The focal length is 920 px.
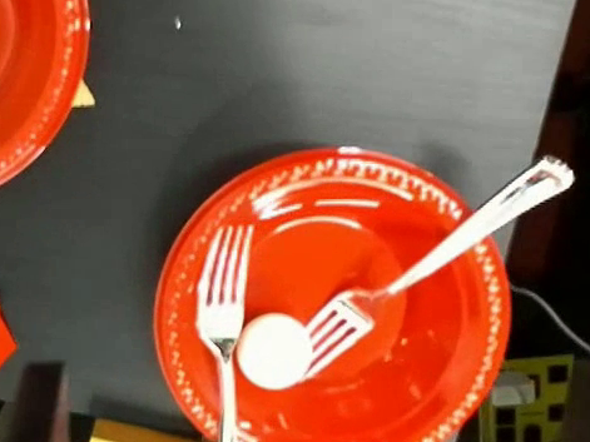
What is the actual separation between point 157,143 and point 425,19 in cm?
15.0

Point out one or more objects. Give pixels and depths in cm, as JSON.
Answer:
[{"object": "fork", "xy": [224, 319], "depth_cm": 46.6}, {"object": "white egg-like ball", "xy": [274, 352], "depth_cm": 49.6}]

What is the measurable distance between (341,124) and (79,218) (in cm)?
14.9

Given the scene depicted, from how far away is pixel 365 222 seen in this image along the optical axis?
0.499 m

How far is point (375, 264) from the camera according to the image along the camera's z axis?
51.2 cm

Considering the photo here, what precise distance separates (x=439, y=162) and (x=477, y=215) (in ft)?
0.257

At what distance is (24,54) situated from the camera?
1.516 feet

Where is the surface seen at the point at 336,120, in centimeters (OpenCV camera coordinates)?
(2.0, -5.2, 50.1)

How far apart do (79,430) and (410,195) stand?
0.764 feet

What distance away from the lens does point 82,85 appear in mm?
477

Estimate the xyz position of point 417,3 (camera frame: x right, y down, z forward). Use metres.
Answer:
(0.060, -0.110, 0.495)

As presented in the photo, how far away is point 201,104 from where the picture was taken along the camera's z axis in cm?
49.1

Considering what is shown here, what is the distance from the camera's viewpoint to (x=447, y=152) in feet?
1.675

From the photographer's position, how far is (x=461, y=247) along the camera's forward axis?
0.450 m

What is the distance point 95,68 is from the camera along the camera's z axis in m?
0.481
